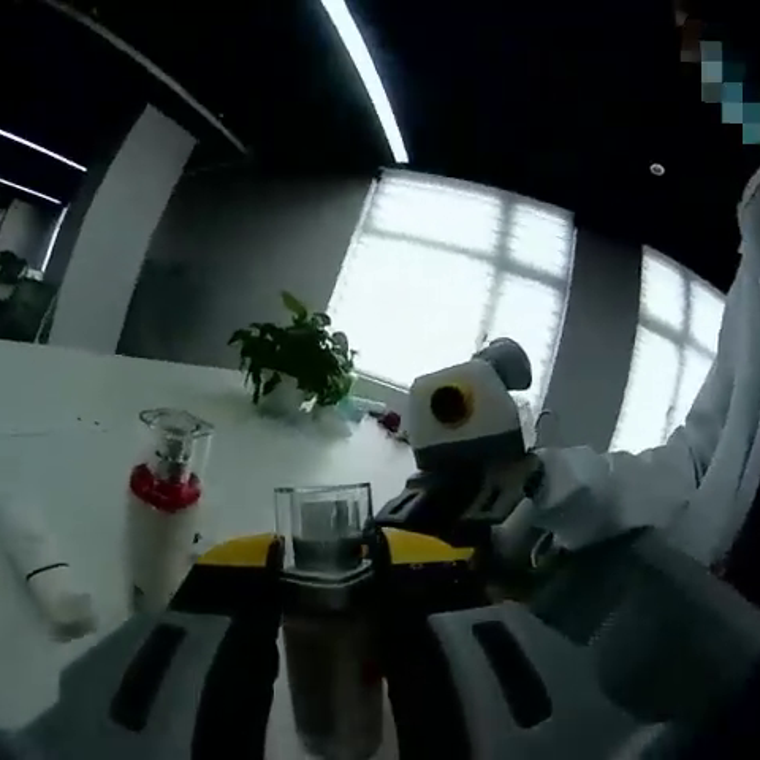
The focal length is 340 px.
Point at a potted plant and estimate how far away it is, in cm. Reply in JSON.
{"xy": [295, 363], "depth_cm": 94.5}
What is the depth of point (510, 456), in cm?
17.4
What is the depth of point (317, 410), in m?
1.058
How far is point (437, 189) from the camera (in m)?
2.405
